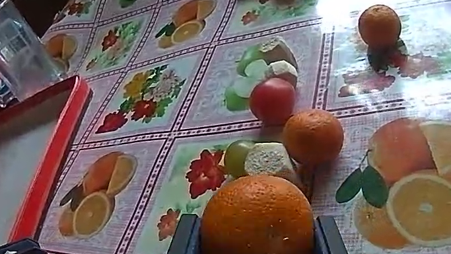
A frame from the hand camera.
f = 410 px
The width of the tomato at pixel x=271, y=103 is 31mm.
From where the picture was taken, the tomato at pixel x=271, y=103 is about 281mm away.
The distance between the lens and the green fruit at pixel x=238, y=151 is 259mm.
